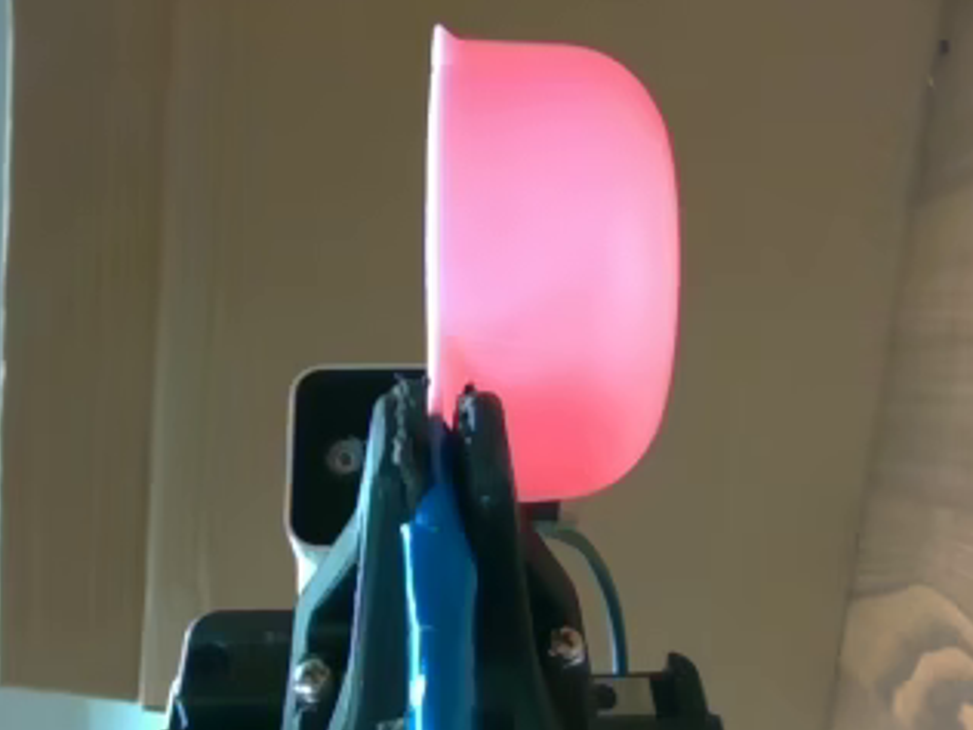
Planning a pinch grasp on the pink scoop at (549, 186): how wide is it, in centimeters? 3.6 cm
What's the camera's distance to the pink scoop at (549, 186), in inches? 5.5 in
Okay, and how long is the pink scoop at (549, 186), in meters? 0.066 m
